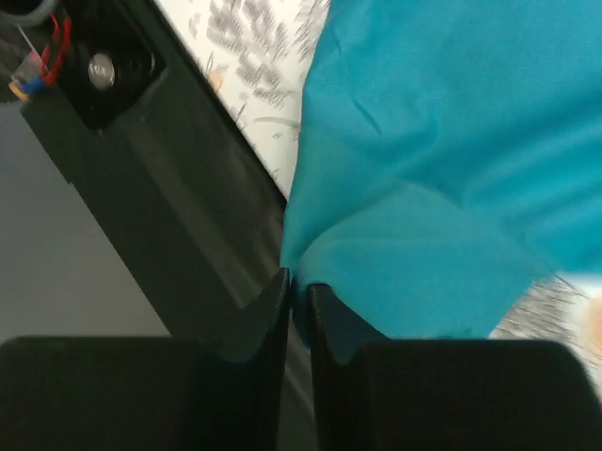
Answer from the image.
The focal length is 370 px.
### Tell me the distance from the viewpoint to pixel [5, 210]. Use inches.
The depth is 11 inches.

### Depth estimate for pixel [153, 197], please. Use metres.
It's about 0.23 metres away.

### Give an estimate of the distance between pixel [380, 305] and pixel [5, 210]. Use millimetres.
approx 286 millimetres

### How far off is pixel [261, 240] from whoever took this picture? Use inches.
It's 8 inches away.

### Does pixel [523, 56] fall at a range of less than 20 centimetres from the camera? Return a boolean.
true

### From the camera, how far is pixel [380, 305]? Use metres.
0.16 metres.

